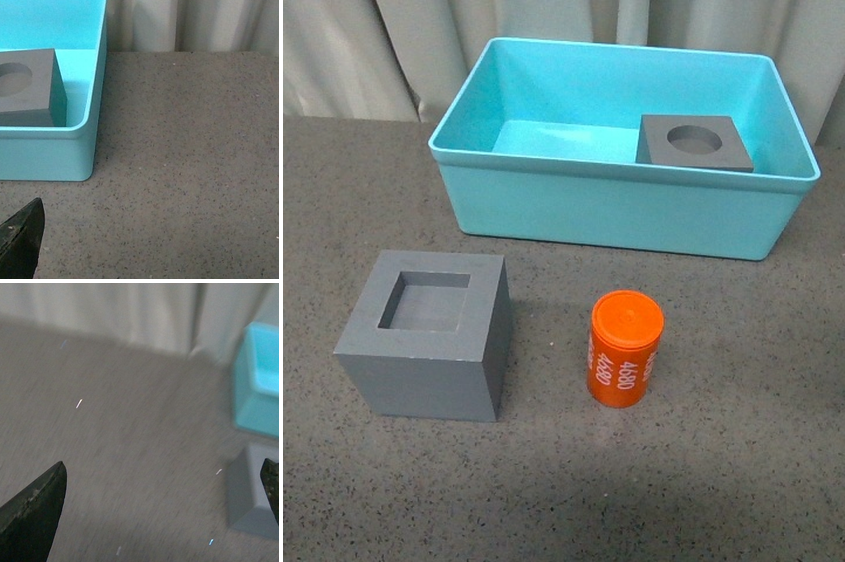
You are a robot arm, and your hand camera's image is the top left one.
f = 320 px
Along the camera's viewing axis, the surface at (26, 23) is 443 millimetres out.
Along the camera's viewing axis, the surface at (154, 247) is 302 millimetres out.
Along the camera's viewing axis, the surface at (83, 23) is 442 millimetres out.
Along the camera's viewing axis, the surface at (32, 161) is 303 millimetres out.
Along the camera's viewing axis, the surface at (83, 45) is 470 millimetres out.
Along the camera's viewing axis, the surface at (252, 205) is 327 millimetres out.
